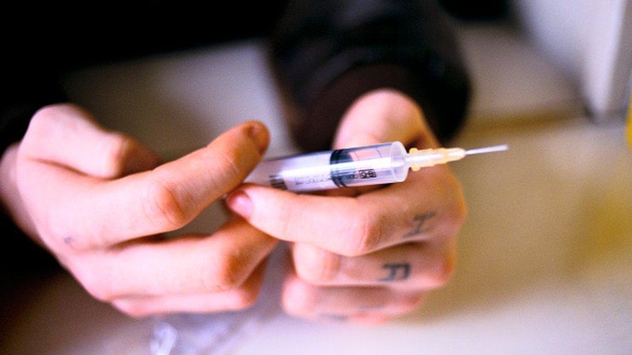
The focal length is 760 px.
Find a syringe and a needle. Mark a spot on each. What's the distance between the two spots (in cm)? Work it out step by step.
Syringe: pixel (354, 167), depth ≈ 27.5 cm
Needle: pixel (487, 149), depth ≈ 26.1 cm
Offset in the image plane ≈ 4.5 cm
Depth offset = 27.5 - 26.1 = 1.4 cm
Straight-line distance = √(offset in the image plane² + depth offset²) = √(4.5² + 1.4²) = 4.7 cm
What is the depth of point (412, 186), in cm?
28.8
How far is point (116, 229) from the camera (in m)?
0.279
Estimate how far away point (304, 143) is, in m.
0.365
